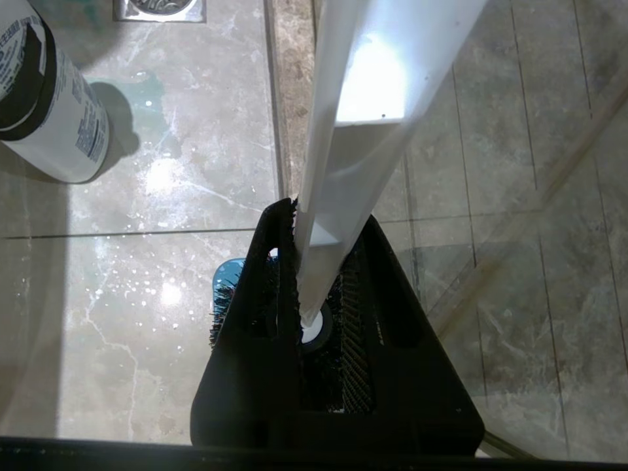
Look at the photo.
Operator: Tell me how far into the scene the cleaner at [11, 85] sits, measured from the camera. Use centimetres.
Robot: 24 centimeters.
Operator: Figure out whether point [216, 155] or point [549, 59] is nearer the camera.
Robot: Point [216, 155].
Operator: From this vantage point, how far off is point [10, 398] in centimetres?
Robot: 37 centimeters.
